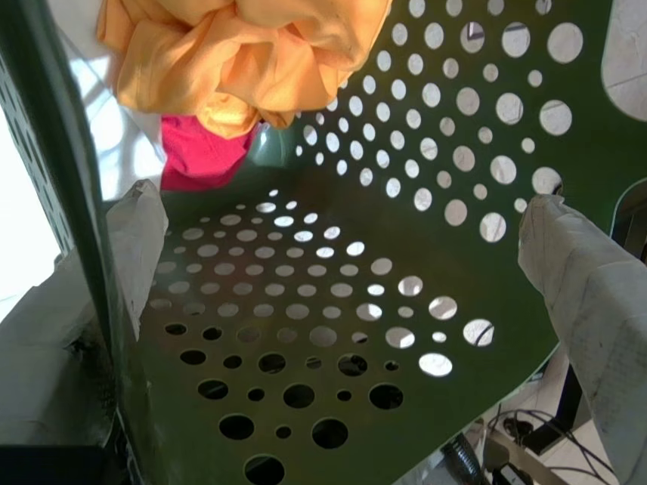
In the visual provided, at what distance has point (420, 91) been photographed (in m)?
0.306

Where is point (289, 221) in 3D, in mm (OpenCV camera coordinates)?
(-26, -16, 379)

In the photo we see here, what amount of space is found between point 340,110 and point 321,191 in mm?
65

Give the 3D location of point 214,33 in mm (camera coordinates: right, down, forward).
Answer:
(-63, -120, 279)

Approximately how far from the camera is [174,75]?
0.960 feet

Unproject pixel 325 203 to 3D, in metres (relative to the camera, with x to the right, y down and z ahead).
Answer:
(0.001, -0.030, 0.381)

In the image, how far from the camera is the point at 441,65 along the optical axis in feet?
0.956

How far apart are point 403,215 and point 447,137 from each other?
0.198ft

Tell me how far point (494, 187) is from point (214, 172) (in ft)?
0.710

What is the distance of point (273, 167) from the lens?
16.30 inches

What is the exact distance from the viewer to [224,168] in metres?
0.394

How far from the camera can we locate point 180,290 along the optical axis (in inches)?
12.61

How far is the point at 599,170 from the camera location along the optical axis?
0.238 meters

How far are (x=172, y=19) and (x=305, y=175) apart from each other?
155mm

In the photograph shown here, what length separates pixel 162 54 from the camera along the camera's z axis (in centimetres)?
28.9

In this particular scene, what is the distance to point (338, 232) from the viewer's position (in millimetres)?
361

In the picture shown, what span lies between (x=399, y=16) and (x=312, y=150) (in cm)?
12.3

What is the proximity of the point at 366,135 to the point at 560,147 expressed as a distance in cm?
13.3
